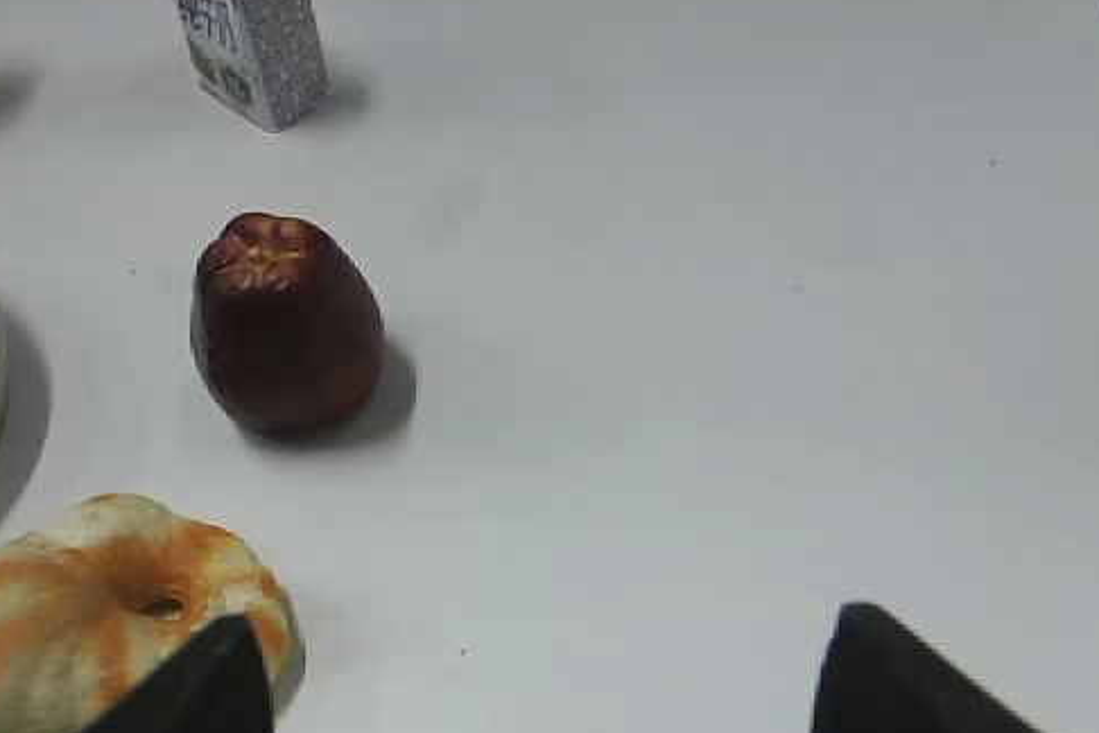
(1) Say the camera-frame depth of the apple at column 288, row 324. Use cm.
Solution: 38.5 cm
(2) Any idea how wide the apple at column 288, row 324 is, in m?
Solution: 0.069 m
